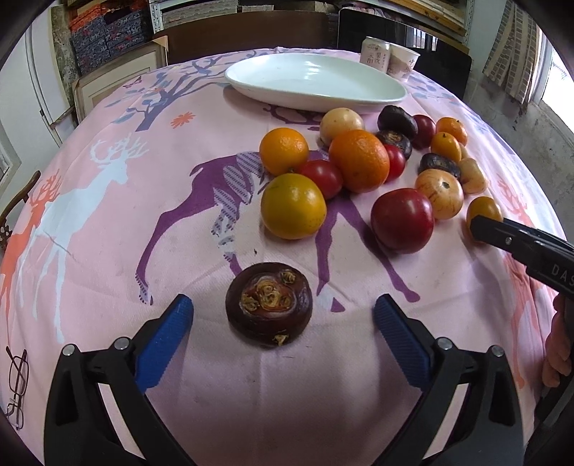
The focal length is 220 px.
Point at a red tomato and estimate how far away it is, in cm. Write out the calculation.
Position in the image: (323, 172)
Opposite edges: (308, 161), (339, 191)
Apparent span = sqrt((339 - 308)^2 + (191 - 161)^2) = 43 px
Real span ≈ 2.9 cm
Distance from the camera = focal length * real span / apparent span = 220 * 2.9 / 43 = 14.8 cm
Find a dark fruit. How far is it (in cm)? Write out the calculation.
Position in the image: (269, 298)
Opposite edges: (229, 288), (310, 317)
Apparent span = sqrt((310 - 229)^2 + (317 - 288)^2) = 86 px
Real span ≈ 4.0 cm
Distance from the camera = focal length * real span / apparent span = 220 * 4.0 / 86 = 10.2 cm
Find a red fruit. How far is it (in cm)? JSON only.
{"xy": [401, 215], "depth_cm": 10.9}
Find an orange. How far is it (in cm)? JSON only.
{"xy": [361, 157], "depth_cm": 13.0}
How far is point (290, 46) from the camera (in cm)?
82.1
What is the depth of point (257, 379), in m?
0.091
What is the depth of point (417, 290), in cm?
11.6
